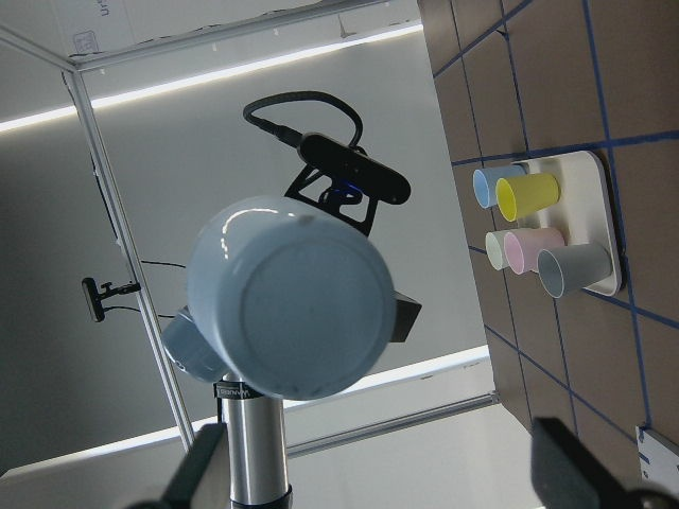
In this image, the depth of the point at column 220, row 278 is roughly 22.9 cm.
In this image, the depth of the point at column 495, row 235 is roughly 95.7 cm.
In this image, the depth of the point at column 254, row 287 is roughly 21.7 cm.
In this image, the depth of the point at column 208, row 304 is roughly 23.2 cm.
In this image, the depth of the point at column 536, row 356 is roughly 111.5 cm.
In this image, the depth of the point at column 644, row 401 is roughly 73.7 cm.
